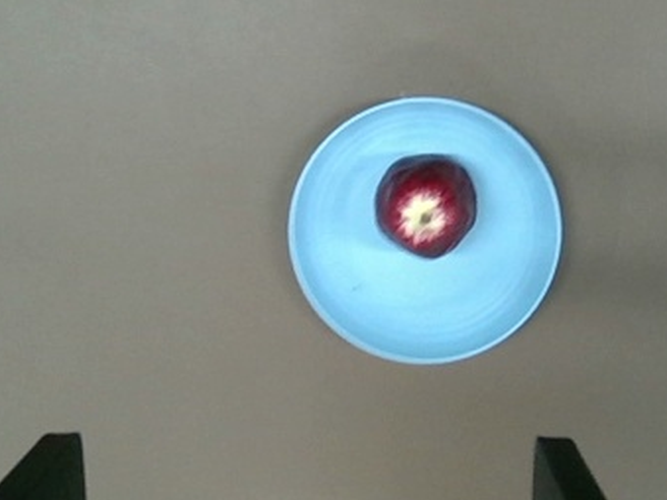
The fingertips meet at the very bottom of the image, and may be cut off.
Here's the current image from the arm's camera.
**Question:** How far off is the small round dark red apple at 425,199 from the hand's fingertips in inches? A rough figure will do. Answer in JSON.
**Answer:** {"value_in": 14}

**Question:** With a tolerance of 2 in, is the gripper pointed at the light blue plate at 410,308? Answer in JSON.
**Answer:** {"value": false}

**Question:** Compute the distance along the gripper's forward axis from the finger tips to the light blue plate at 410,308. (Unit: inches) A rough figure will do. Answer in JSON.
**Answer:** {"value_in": 17}

